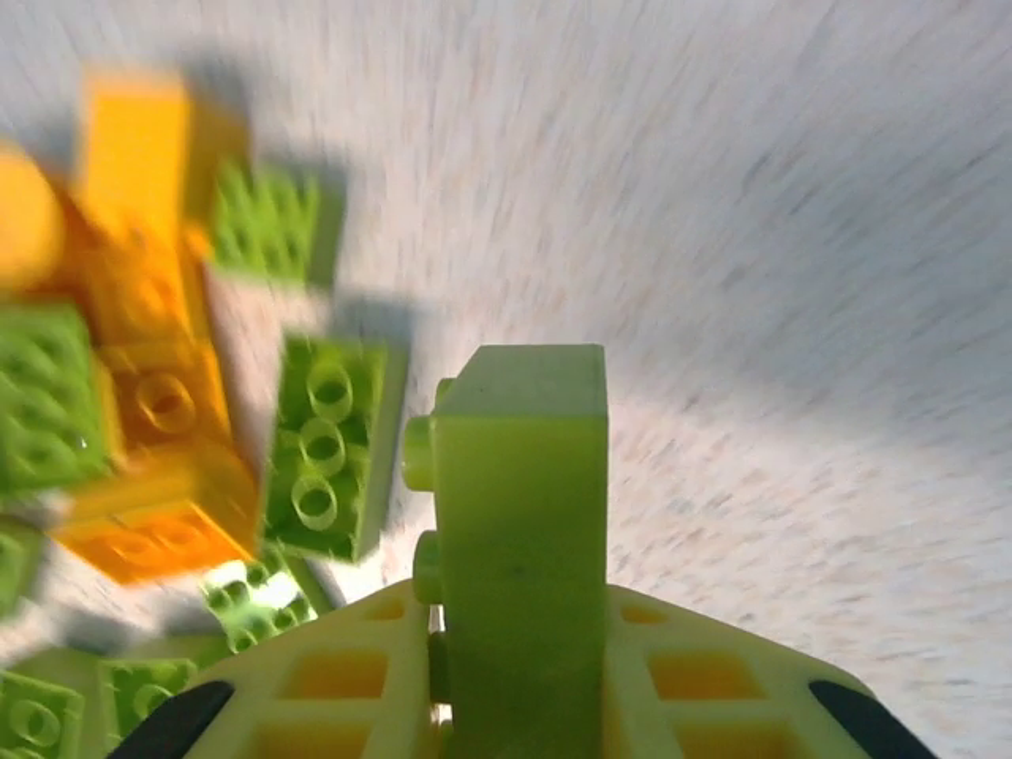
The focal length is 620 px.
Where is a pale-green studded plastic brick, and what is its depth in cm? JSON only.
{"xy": [258, 600], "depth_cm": 19.6}
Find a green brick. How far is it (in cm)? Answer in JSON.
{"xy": [51, 410], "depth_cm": 18.5}
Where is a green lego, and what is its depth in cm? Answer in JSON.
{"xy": [342, 388], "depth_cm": 17.9}
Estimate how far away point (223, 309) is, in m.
0.20
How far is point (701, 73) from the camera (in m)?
0.18
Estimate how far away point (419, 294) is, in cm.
19.4
